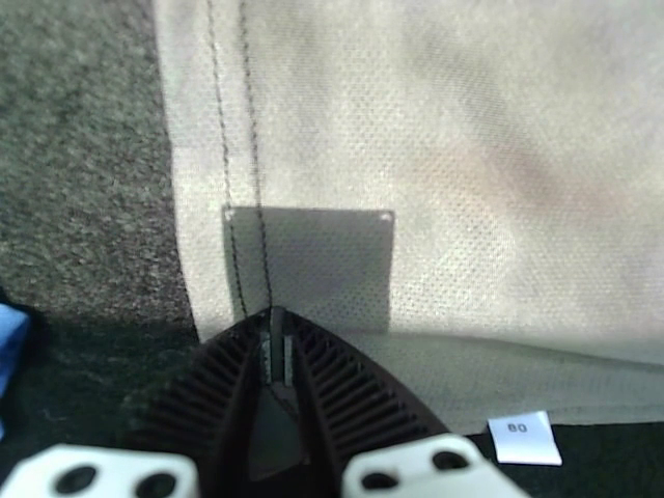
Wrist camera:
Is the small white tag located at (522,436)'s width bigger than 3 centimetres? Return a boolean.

false

